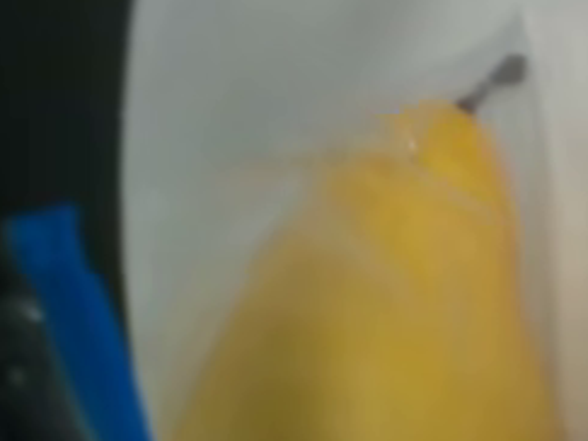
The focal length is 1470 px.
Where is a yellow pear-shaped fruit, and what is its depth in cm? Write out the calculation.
Position in the image: (364, 437)
Edge pixels: (180, 408), (530, 335)
Size in the image = √((530 - 180)² + (408 - 335)²) = 358 px
True size ≈ 5.9 cm
Depth = focal length × true size / size in the image = 1470 × 5.9 / 358 = 24.2 cm
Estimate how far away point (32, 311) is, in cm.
11.4
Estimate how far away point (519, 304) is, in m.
0.246
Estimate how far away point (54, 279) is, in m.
0.111
